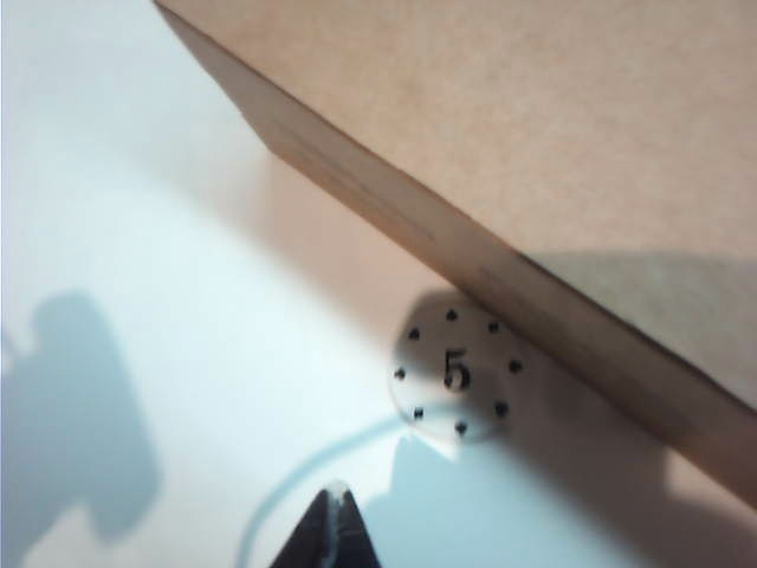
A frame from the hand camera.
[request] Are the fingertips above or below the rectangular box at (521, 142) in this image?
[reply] below
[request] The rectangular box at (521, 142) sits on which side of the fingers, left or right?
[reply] right
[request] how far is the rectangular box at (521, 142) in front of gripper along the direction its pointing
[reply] 30 mm
